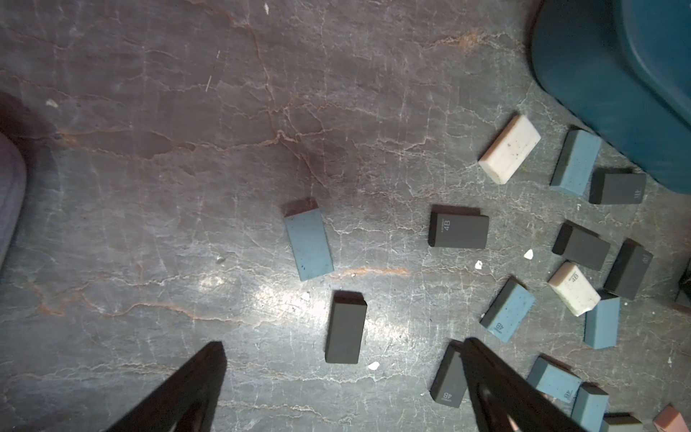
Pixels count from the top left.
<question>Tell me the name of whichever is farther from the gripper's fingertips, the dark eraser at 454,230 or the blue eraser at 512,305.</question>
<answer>The blue eraser</answer>
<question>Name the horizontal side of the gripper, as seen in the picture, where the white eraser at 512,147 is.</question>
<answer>Right</answer>
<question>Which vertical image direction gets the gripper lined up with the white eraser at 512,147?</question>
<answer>Up</answer>
